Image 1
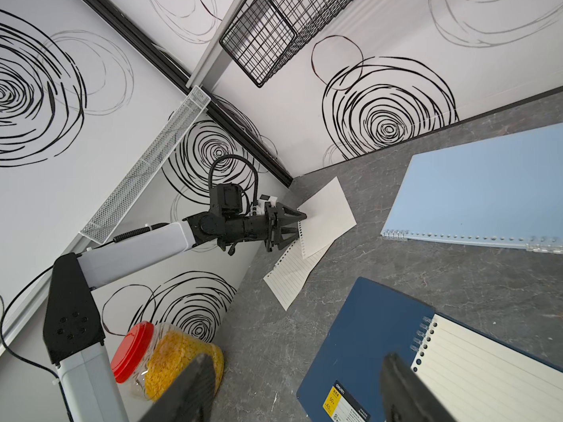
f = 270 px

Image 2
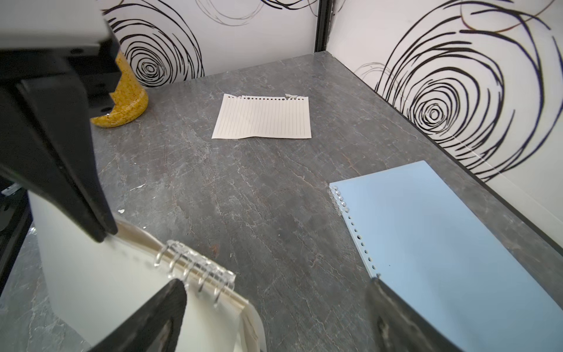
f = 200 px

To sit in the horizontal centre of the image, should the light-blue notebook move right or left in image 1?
Left.
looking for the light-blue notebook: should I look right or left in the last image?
Right.
